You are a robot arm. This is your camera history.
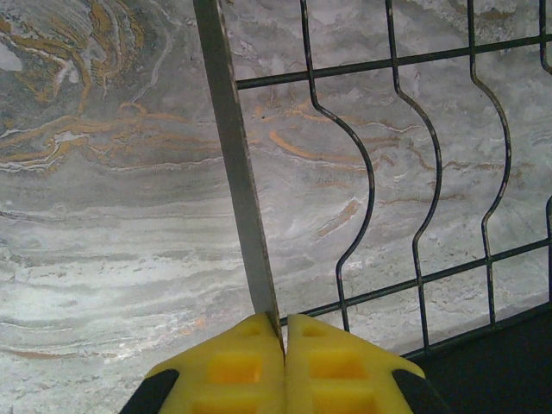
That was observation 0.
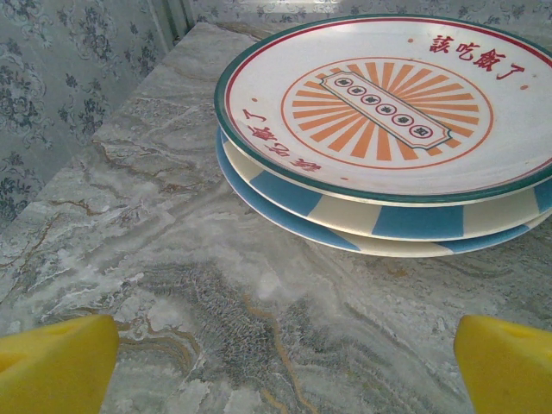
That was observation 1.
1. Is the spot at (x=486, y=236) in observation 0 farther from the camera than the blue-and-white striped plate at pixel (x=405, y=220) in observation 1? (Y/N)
Y
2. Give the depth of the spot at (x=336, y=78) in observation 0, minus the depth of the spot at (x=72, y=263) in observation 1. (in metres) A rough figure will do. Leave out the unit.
-0.05
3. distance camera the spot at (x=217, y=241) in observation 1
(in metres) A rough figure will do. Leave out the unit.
0.20
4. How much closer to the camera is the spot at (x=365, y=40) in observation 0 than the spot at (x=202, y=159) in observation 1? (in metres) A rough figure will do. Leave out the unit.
0.10
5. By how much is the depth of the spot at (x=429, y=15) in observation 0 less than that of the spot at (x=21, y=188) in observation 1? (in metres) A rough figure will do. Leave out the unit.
0.13
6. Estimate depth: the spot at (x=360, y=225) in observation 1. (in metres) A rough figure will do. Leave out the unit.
0.14
